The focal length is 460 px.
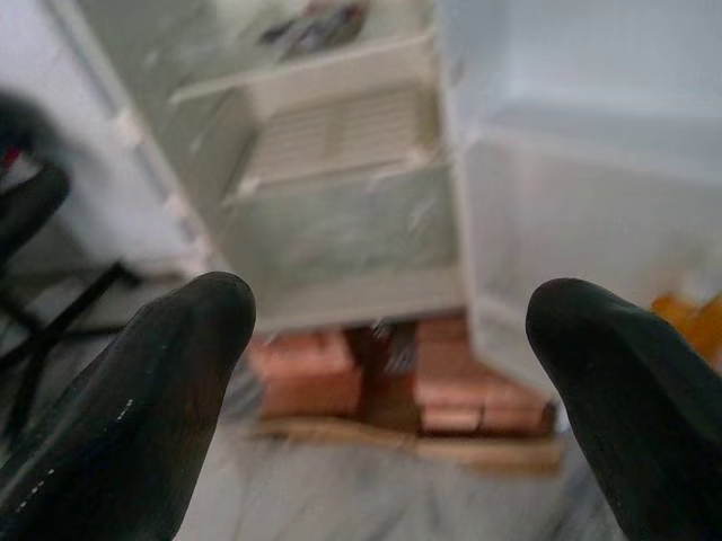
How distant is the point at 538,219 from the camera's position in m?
0.51

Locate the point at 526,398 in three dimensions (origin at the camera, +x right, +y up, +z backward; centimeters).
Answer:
(25.2, -19.6, -71.0)

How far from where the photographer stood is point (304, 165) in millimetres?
701

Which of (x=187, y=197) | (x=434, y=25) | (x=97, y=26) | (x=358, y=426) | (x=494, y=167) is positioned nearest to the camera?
(x=434, y=25)

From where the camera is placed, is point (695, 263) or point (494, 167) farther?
point (494, 167)

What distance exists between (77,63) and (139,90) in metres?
0.07

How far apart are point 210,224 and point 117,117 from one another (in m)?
0.20

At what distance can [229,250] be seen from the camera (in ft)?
2.55

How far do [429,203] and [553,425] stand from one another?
0.42m

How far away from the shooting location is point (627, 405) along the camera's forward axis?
0.227 feet

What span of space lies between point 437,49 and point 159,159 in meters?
0.43

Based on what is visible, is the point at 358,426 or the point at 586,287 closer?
the point at 586,287

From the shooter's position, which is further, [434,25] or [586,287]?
[434,25]

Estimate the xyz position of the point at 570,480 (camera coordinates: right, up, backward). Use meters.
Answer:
(0.342, -0.345, -0.755)

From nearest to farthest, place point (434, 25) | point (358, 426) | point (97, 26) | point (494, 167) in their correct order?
point (434, 25) → point (494, 167) → point (97, 26) → point (358, 426)

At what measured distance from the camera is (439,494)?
795mm

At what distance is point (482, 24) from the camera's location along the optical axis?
1.247 feet

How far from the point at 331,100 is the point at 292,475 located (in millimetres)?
701

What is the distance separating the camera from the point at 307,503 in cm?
83.5

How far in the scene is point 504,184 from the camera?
0.49 meters

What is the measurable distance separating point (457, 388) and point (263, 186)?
448 mm

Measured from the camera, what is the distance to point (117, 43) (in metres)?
0.57

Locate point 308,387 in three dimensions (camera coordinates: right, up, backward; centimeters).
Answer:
(-11.0, -23.5, -93.5)
